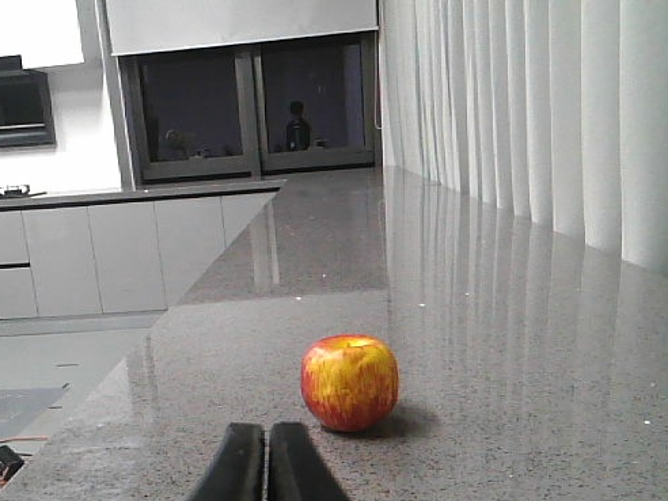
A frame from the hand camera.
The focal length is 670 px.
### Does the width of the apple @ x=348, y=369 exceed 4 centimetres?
Yes.

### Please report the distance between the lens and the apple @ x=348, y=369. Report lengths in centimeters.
46.8 centimetres.

